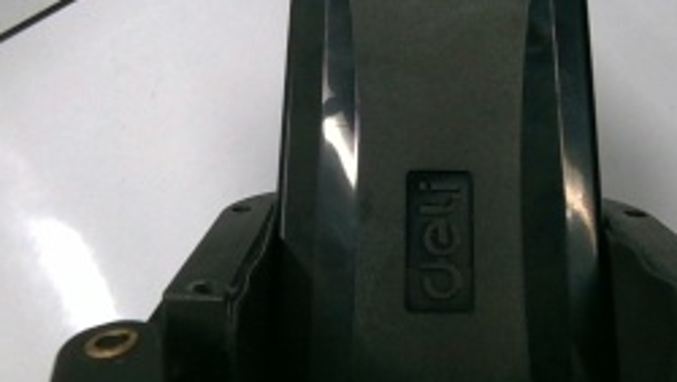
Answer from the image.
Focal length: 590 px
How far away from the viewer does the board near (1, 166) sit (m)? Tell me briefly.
The board near (1, 166) sits about 0.183m away.
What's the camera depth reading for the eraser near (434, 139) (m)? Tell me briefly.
About 0.078m from the camera.
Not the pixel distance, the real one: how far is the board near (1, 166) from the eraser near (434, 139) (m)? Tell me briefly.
Roughly 0.155m in a straight line.
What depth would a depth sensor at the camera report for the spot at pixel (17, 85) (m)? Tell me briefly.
I'd estimate 0.195m.
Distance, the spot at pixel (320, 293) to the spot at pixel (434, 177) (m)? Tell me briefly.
I'd say 0.021m.
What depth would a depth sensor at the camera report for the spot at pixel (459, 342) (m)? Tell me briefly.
Depth: 0.071m.
